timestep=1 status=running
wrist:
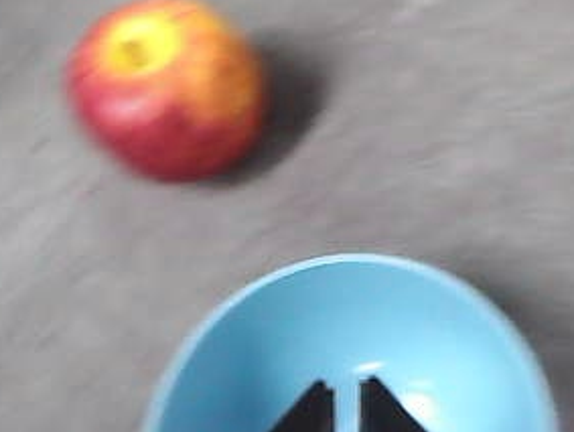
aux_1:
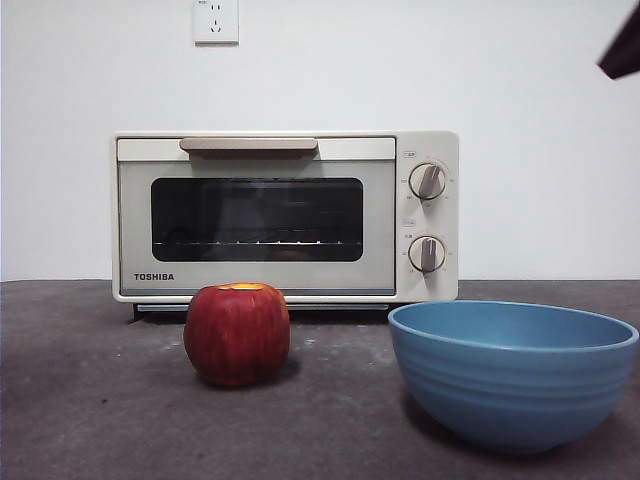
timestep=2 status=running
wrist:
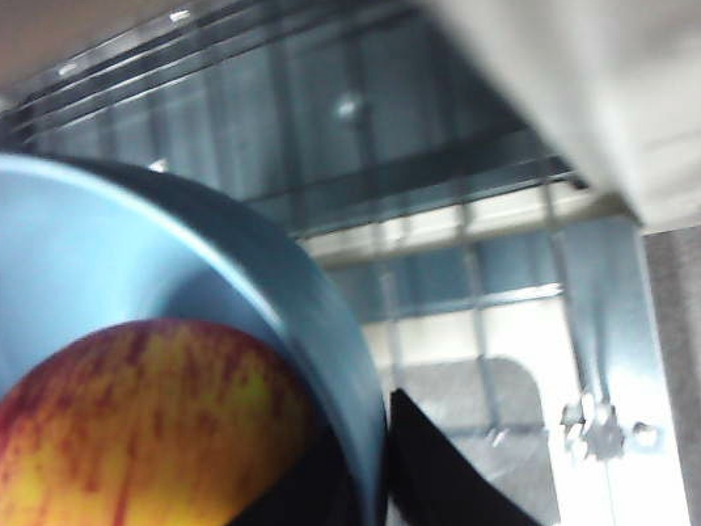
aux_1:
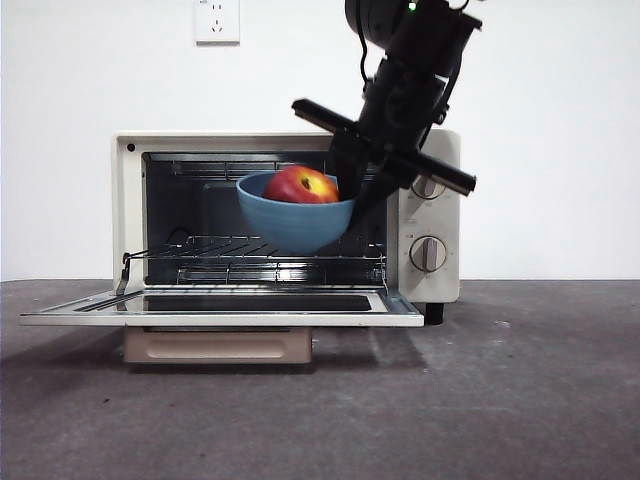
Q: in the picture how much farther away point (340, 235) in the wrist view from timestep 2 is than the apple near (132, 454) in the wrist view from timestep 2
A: 14.1 cm
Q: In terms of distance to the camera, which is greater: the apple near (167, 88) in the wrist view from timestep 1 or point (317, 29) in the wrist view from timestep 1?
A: point (317, 29) in the wrist view from timestep 1
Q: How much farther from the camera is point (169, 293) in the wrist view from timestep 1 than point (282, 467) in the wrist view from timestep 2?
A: 26.2 cm
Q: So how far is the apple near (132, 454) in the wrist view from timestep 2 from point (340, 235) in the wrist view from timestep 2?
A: 15.0 cm
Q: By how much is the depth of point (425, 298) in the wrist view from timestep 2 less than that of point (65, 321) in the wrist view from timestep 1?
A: 15.2 cm
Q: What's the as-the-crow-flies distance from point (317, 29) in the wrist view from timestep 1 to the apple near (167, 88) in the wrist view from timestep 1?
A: 9.6 cm
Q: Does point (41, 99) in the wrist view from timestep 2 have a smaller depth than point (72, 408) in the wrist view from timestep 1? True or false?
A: true
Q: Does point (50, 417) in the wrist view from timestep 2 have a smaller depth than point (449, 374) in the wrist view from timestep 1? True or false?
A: true
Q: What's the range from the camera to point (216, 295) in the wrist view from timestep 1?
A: 36.0 cm
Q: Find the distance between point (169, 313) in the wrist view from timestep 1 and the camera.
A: 36.3 cm
